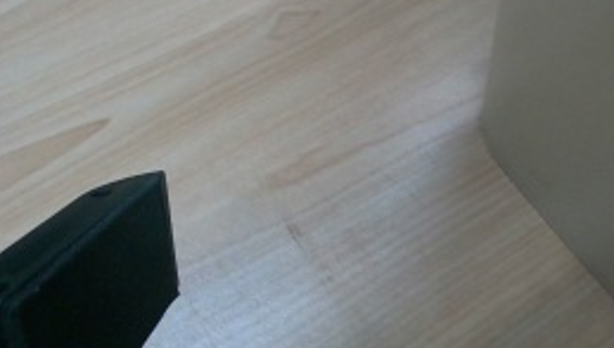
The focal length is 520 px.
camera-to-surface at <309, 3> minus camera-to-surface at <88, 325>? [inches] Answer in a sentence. The front-to-back separation from the surface at <88, 325> back to the surface at <309, 3> is 5.2 inches.
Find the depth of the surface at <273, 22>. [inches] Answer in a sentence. The camera is separated from the surface at <273, 22> by 7.8 inches.
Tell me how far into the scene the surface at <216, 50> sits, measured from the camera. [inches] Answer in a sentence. Looking through the camera, the surface at <216, 50> is about 7.7 inches away.
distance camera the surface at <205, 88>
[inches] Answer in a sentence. Seen from the camera, the surface at <205, 88> lies at a depth of 7.3 inches.
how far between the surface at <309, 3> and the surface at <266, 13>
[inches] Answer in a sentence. In the real scene, the surface at <309, 3> and the surface at <266, 13> are separated by 0.7 inches, point to point.
